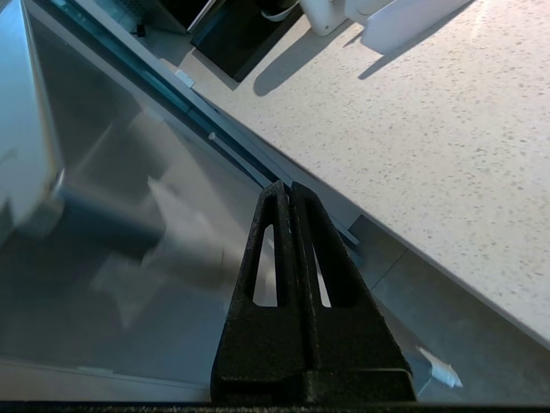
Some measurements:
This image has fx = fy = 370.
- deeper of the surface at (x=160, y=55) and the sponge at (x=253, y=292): Not in frame.
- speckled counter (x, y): (x=462, y=172)
